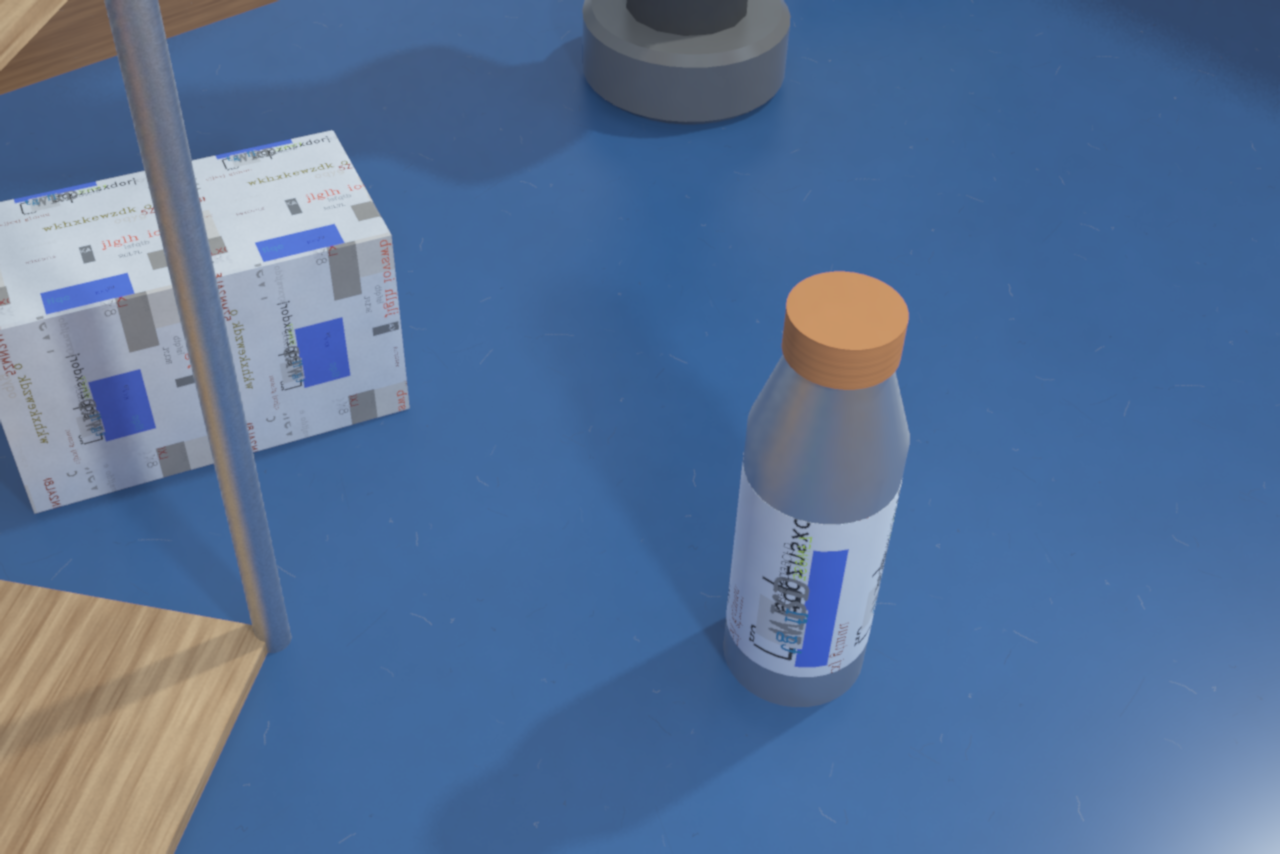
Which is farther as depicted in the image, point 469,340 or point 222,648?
point 469,340

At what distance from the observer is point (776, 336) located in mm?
575

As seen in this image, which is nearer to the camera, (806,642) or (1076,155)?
(806,642)

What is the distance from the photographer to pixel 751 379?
558 millimetres

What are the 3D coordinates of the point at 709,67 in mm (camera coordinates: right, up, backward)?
(30, 154, -654)

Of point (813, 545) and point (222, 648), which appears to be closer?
point (813, 545)

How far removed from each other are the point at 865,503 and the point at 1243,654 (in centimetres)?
15.9

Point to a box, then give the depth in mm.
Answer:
(123, 336), 469 mm

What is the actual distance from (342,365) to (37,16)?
237 millimetres

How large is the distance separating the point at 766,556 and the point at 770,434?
0.041 metres

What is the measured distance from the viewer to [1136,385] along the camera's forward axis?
561 mm

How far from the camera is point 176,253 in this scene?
357 millimetres

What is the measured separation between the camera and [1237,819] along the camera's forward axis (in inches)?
16.96

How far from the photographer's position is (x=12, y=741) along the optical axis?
1.416ft

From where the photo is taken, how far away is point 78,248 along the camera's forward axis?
0.477 metres

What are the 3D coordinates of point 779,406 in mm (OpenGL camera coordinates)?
(35, 5, -387)

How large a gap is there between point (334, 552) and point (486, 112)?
262 millimetres

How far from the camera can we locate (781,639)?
0.434m
